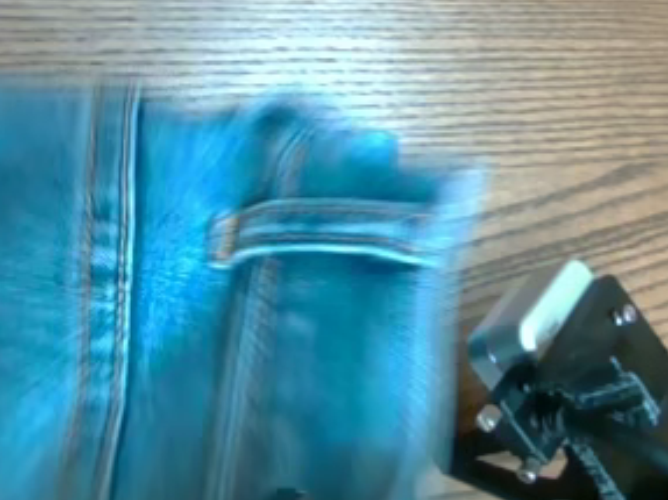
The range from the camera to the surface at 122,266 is 28.0 centimeters.
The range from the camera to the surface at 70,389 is 27.8 centimeters.
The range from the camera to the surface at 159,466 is 28.3 centimeters.
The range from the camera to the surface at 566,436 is 18.8 centimeters.
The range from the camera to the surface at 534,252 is 31.8 centimeters.
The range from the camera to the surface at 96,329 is 27.9 centimeters.
